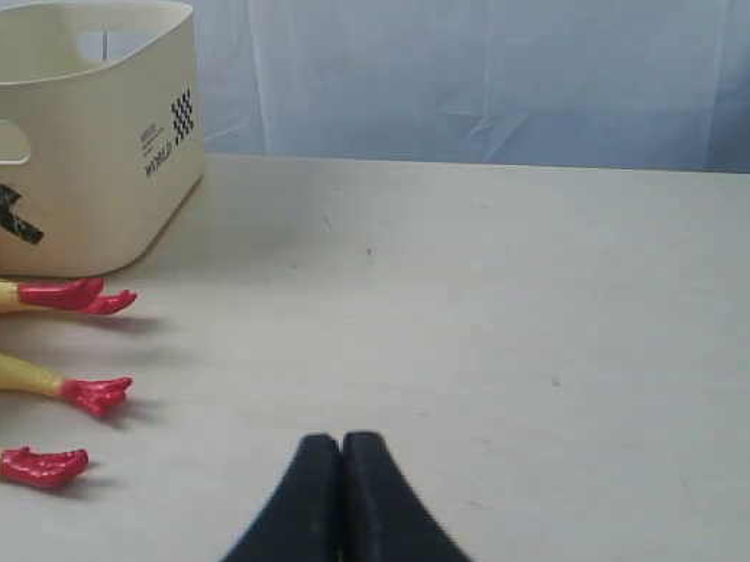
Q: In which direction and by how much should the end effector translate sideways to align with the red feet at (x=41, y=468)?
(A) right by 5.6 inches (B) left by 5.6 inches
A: (B) left by 5.6 inches
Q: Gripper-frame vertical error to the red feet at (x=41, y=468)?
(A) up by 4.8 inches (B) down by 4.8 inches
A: (B) down by 4.8 inches
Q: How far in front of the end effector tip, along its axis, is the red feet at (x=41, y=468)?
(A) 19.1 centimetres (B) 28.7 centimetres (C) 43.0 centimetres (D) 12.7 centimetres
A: (A) 19.1 centimetres
